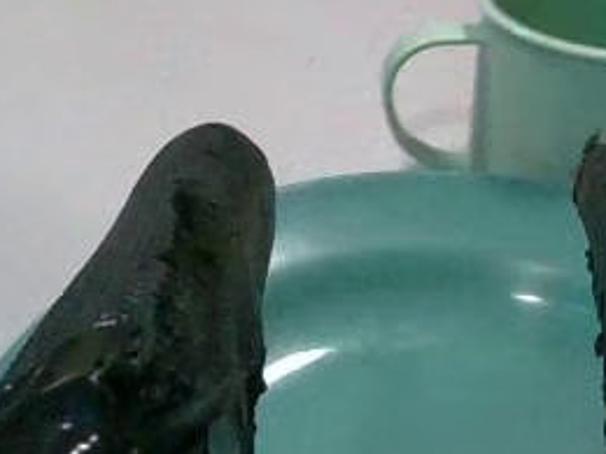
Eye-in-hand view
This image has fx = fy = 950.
[INFO] depth margin the mug near 581,61 over the point at 208,215: 19 centimeters
[INFO] the mug near 581,61 to the point at 383,350 straight line: 10 centimeters
[INFO] range to the point at 388,427: 26 centimeters
[INFO] the point at 182,147 range from camera: 9 centimeters
[INFO] the point at 150,115 camera distance: 40 centimeters
